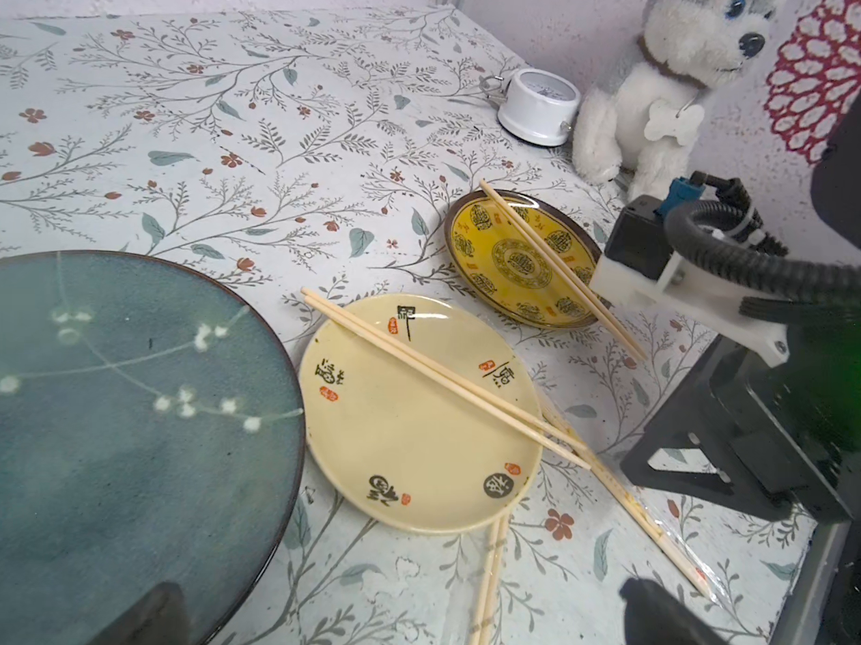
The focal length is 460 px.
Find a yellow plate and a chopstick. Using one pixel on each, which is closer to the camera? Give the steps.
Yellow plate: pixel (420, 458), depth: about 26.0 cm
Chopstick: pixel (629, 341), depth: about 34.6 cm
Comparison: 26.0 < 34.6
Closer: yellow plate
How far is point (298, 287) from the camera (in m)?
0.314
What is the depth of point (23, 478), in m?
0.201
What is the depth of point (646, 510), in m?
0.282
